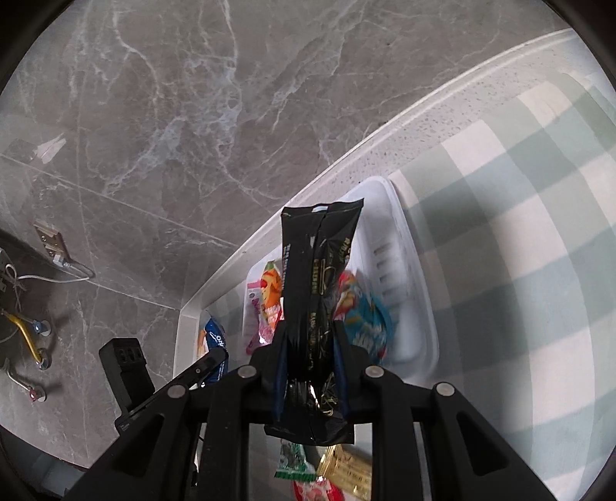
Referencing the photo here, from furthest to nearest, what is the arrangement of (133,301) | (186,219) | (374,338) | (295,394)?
(133,301), (186,219), (374,338), (295,394)

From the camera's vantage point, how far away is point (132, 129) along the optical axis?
162 mm

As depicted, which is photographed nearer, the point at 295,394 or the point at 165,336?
the point at 295,394

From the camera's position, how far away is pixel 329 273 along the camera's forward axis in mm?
108

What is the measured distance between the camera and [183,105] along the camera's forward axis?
157mm

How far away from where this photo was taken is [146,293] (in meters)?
0.56

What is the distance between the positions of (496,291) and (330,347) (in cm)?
12.8

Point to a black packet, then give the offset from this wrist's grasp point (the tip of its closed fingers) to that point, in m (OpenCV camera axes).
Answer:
(317, 277), offset (0.003, -0.032, -0.023)

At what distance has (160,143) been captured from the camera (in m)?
0.19

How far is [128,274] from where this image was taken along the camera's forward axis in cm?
45.0

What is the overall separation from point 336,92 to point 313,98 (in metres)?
0.02

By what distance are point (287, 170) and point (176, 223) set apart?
0.19 meters

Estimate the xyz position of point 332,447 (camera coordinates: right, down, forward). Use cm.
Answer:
(2.2, 17.0, 17.4)

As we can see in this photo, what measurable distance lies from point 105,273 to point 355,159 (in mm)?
630

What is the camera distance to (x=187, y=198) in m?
0.27

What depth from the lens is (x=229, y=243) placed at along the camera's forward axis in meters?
0.36

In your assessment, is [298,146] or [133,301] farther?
[133,301]

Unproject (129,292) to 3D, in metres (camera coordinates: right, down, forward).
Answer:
(-0.534, 0.076, 0.553)
